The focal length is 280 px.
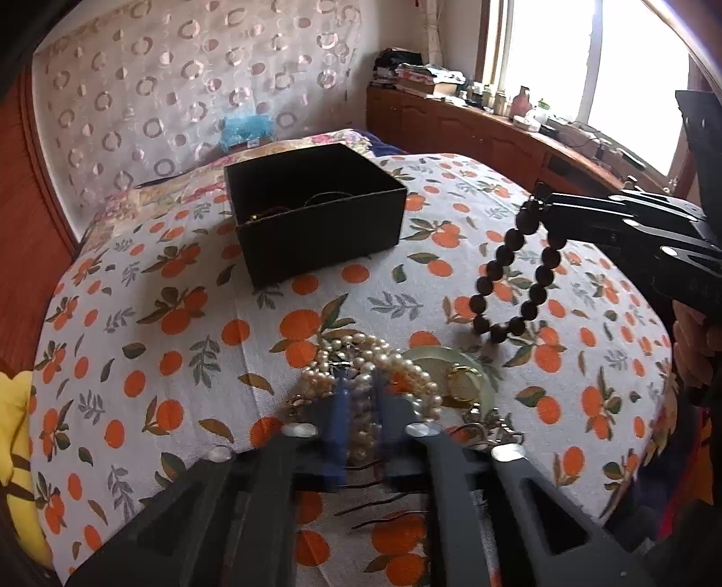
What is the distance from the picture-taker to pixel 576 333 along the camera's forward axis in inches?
7.28

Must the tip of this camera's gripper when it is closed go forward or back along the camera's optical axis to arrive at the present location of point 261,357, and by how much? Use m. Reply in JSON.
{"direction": "forward", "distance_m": 0.032}

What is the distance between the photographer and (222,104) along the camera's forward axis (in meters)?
1.33

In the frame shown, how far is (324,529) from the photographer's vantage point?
0.337 feet

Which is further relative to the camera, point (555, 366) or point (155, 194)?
point (155, 194)

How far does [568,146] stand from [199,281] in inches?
66.91

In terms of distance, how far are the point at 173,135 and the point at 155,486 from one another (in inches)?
80.59

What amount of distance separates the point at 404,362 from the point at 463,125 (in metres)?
1.60

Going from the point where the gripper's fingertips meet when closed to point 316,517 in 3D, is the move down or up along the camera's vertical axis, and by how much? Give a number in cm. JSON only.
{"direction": "down", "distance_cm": 6.8}

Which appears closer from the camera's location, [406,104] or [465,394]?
[465,394]

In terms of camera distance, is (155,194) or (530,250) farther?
(155,194)

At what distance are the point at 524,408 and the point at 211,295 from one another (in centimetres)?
23.6

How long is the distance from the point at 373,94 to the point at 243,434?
231.8cm

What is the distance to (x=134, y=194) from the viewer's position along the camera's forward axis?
86.9 centimetres

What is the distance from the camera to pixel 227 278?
205 mm

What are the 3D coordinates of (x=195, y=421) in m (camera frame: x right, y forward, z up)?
(-0.096, 0.132, -0.067)

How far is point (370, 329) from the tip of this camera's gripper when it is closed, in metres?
0.06

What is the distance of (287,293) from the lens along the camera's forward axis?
19.7 centimetres

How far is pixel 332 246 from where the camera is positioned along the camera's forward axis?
0.20m

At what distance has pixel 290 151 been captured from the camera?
24.3 centimetres

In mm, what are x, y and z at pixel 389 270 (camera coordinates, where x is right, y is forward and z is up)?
(23, 217, 29)

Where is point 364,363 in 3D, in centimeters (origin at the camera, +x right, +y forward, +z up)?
(0.2, 14.8, -3.0)

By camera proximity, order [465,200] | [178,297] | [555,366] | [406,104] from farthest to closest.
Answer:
[406,104]
[465,200]
[178,297]
[555,366]

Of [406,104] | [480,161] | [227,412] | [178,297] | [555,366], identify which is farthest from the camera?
[406,104]

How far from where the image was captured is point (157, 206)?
857 millimetres

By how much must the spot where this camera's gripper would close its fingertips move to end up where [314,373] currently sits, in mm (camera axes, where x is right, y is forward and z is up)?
(-24, 9, 1)
